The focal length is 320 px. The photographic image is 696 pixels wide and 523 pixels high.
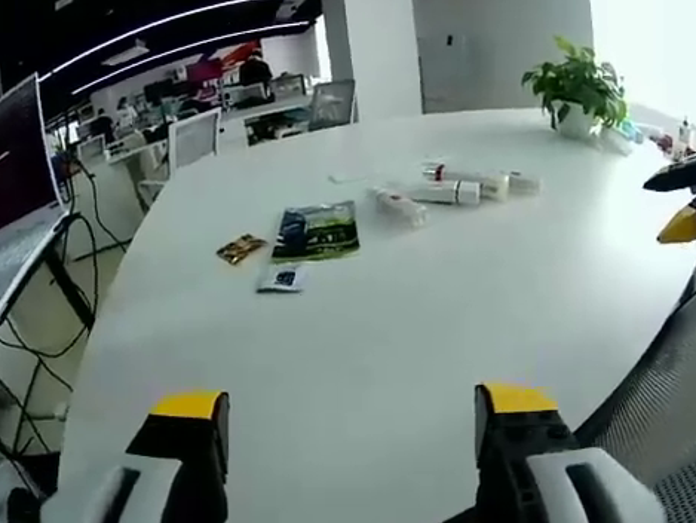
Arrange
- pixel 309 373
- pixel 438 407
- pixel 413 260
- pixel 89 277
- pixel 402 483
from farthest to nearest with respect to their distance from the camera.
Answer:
pixel 89 277 → pixel 413 260 → pixel 309 373 → pixel 438 407 → pixel 402 483

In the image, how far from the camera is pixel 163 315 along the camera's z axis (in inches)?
13.22

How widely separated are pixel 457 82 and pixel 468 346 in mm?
3573

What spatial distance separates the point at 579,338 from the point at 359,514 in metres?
0.24

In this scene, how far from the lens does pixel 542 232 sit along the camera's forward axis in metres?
0.38

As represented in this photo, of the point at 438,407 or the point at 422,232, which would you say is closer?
the point at 438,407

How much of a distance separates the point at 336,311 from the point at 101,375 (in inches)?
11.26

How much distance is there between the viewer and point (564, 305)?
26.8 cm

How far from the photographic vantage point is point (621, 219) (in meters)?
0.38

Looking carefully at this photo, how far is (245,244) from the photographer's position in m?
0.45

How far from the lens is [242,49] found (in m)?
4.32

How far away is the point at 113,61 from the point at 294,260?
596.5cm

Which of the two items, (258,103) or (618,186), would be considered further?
(258,103)

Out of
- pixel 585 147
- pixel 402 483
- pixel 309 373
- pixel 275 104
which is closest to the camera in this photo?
pixel 402 483

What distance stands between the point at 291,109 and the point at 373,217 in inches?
88.36

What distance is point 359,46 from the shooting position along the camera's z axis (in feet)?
7.94

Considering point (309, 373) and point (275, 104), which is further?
point (275, 104)

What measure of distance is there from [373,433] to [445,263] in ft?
0.71

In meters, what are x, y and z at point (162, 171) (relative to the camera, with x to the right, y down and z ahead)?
(-1.551, -0.727, 2.206)

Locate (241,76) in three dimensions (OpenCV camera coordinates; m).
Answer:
(-1.472, -2.489, 3.551)

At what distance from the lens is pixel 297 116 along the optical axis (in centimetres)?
241.4

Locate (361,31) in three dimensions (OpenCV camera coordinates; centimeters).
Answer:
(11.5, -211.9, 234.3)

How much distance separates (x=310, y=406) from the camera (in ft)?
0.75
